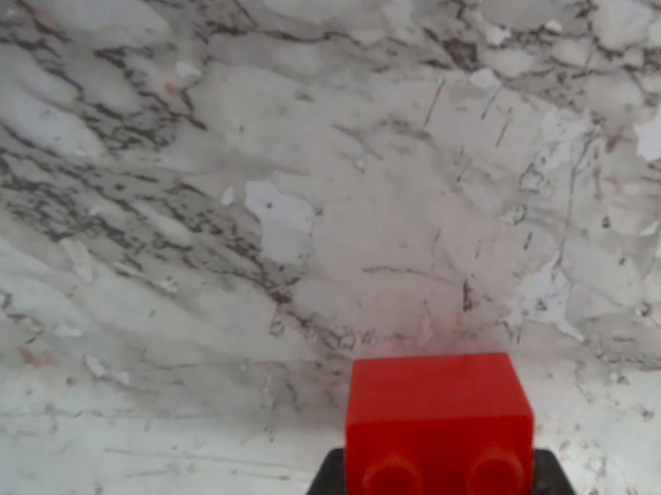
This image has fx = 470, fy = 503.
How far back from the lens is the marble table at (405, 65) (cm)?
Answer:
9.2 centimeters
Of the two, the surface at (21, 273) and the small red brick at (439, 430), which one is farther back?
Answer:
The surface at (21, 273)
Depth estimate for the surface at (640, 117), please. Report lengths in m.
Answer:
0.087 meters
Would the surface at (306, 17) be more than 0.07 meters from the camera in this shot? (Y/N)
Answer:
Y
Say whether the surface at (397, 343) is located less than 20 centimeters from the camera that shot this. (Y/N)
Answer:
Y
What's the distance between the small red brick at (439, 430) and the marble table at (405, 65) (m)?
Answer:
0.064 meters
